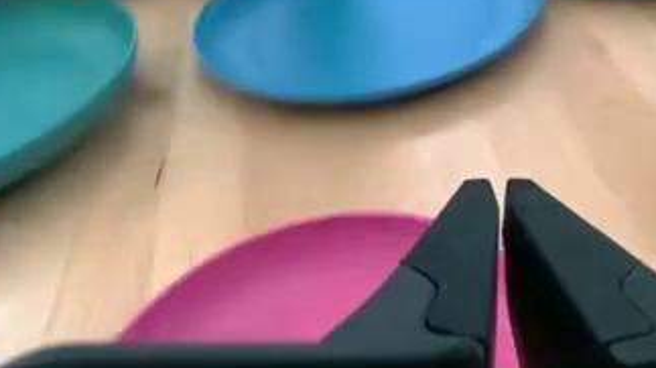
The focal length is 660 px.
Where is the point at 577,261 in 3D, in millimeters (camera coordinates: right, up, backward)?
(29, -9, -74)

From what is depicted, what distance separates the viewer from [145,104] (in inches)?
18.45

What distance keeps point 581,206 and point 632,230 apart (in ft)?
0.091

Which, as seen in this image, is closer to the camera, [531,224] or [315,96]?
[531,224]

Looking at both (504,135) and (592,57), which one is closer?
(504,135)

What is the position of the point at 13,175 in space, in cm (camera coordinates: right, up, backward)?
(-17.3, 0.6, -40.0)

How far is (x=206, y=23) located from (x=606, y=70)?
11.48 inches

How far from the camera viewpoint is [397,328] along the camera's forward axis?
0.207 feet

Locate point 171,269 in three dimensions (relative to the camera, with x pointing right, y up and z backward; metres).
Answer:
(-0.075, -0.041, -0.347)

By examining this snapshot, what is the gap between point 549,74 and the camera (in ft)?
1.303

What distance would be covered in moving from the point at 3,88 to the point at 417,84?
0.312m

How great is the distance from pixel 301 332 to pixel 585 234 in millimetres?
222

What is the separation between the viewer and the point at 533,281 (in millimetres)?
83

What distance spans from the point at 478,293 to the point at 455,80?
358mm

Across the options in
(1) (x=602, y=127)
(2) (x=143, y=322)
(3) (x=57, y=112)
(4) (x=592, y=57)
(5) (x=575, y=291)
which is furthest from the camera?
(3) (x=57, y=112)

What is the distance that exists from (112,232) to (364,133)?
0.146 m

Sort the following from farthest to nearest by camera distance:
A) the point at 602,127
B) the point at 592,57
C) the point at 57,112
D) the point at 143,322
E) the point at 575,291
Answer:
the point at 57,112, the point at 592,57, the point at 602,127, the point at 143,322, the point at 575,291

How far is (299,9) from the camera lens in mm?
518

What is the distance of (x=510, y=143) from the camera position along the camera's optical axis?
0.357 m

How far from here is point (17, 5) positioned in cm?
55.8

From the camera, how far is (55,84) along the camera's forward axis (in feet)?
1.642

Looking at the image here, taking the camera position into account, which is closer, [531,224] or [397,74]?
[531,224]

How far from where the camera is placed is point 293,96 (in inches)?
16.13
